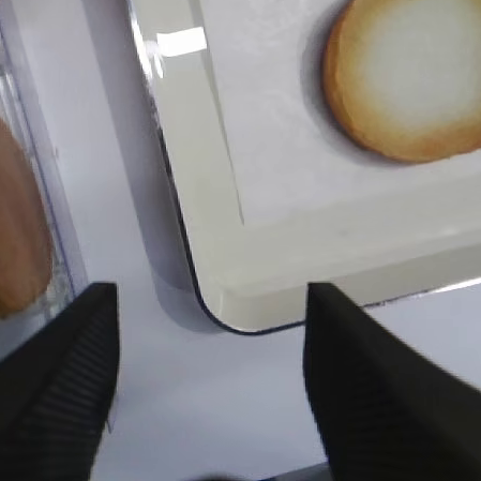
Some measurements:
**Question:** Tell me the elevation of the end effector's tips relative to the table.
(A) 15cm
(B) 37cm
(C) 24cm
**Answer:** A

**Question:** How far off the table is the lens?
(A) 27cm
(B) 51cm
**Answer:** A

